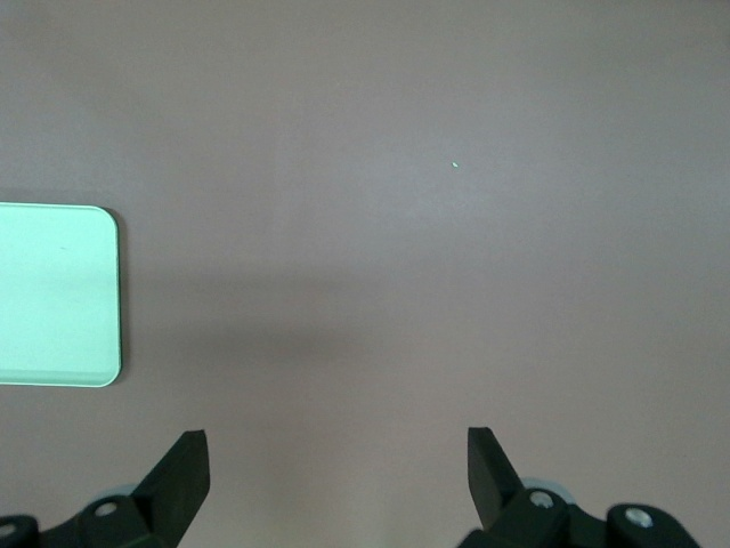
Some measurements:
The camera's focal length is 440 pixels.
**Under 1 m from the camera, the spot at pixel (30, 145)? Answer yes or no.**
yes

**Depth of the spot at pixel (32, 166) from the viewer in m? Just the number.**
0.622

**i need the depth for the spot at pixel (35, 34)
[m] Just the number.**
0.600

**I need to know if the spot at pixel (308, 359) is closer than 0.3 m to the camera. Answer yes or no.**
no

